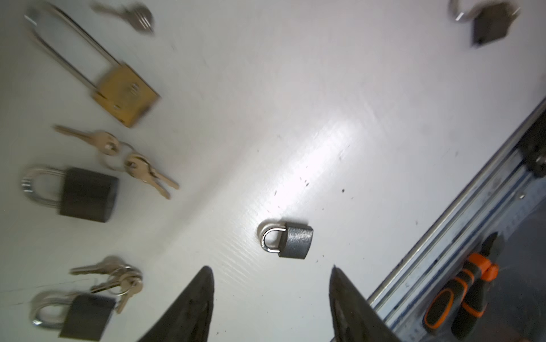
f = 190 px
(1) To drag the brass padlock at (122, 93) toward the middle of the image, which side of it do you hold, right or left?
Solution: right
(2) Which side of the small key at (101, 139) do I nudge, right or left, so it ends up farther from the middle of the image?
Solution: right
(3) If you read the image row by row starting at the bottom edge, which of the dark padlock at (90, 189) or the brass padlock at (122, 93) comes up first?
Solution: the dark padlock
